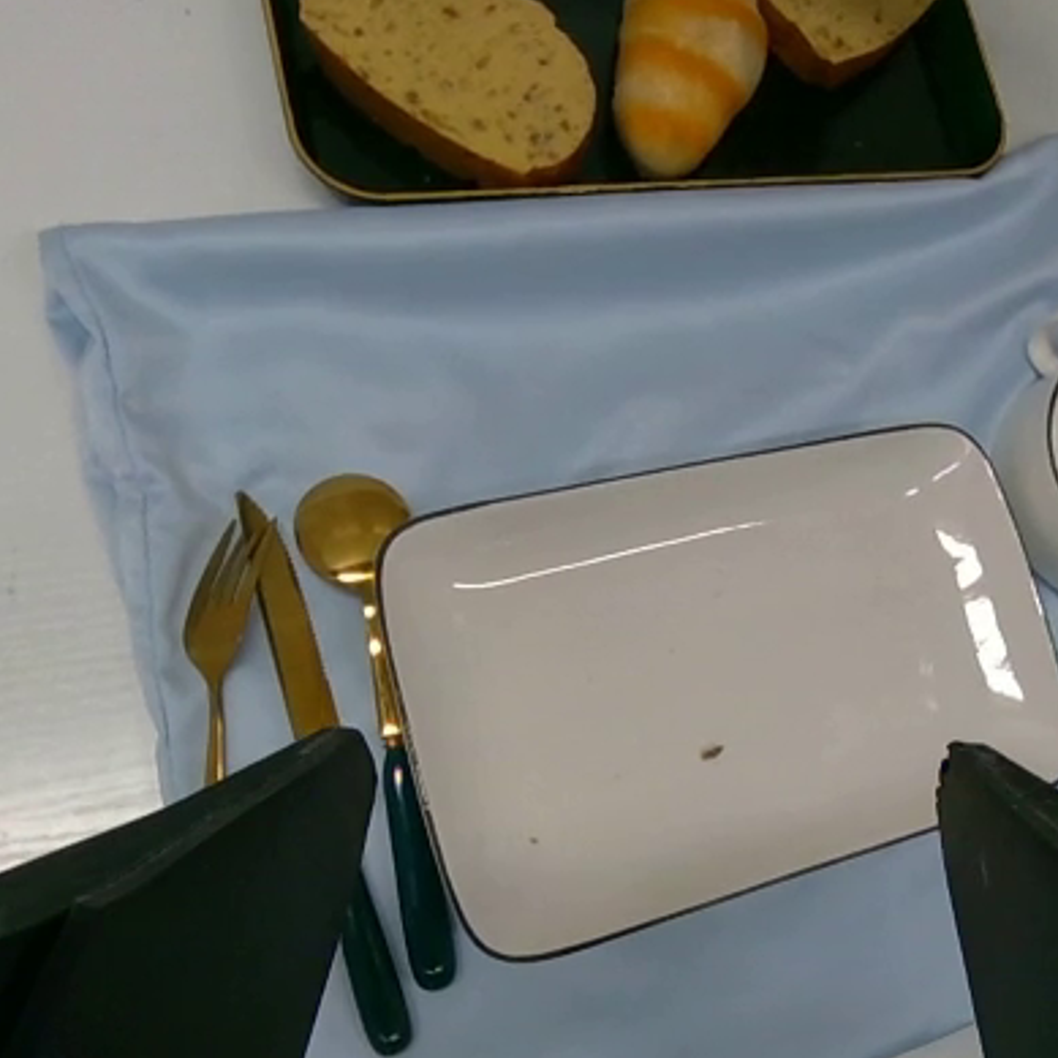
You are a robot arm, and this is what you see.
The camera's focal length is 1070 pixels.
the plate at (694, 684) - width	15.4 centimetres
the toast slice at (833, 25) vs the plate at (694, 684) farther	the toast slice
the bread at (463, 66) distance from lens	40.5 centimetres
